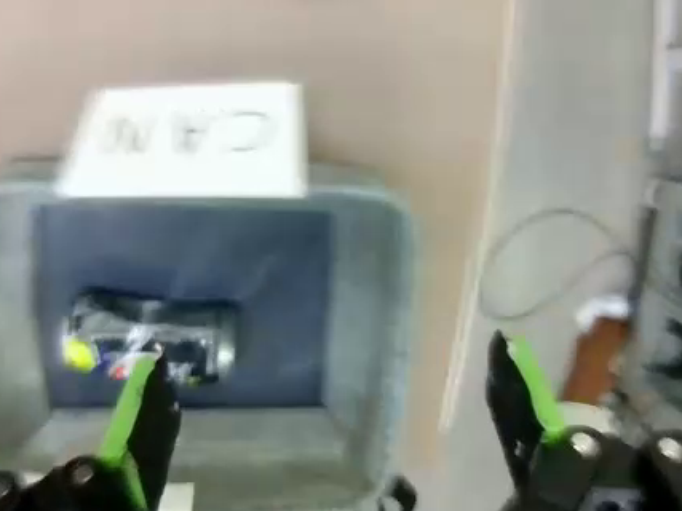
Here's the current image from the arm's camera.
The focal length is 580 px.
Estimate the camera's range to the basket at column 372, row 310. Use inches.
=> 15.3
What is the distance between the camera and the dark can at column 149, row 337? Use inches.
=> 14.6
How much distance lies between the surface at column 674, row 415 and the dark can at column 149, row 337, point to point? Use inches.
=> 54.9
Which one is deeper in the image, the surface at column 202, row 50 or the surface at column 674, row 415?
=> surface at column 674, row 415
